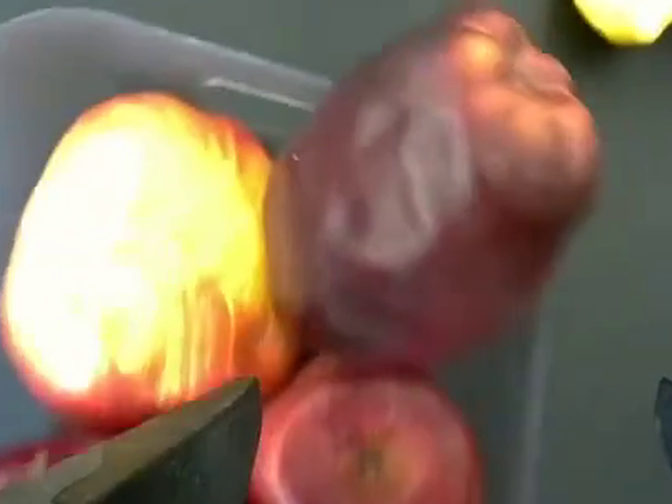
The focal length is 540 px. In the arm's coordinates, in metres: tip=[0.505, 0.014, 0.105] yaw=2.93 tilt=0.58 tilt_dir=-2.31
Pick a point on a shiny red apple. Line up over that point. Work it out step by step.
Shiny red apple: at (366, 489)
Spot straight below the gripper: (423, 397)
Offset right in the picture ≈ -0.014 m
Offset up in the picture ≈ -0.020 m
Picture right, in the arm's axes = (cos(yaw), sin(yaw)) = (cos(2.93), sin(2.93)) = (-0.978, 0.210)
Picture up, in the arm's axes = (-sin(yaw), cos(yaw)) = (-0.210, -0.978)
Move = offset right × picture right + offset up × picture up = -0.014 × (-0.978, 0.210) + (-0.020) × (-0.210, -0.978) = (0.018, 0.017) m
Goal = tip + move = (0.505, 0.014) + (0.018, 0.017) = (0.523, 0.031) m
Length of the move = √(0.018² + 0.017²) = 0.025 m
Lined up before moving (within 0.02 m)? 0.025 ≥ 0.02, so no
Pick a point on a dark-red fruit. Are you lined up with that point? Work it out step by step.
Dark-red fruit: at (432, 182)
Spot straight below the gripper: (423, 397)
Offset right in the picture ≈ -0.015 m
Offset up in the picture ≈ 0.036 m
Picture right, in the arm's axes = (cos(yaw), sin(yaw)) = (cos(2.93), sin(2.93)) = (-0.978, 0.210)
Picture up, in the arm's axes = (-sin(yaw), cos(yaw)) = (-0.210, -0.978)
Move = offset right × picture right + offset up × picture up = -0.015 × (-0.978, 0.210) + 0.036 × (-0.210, -0.978) = (0.007, -0.038) m
Goal = tip + move = (0.505, 0.014) + (0.007, -0.038) = (0.512, -0.024) m
Length of the move = √(0.007² + (-0.038)²) = 0.039 m
Lined up (within 0.02 m)? 0.039 ≥ 0.02, so no
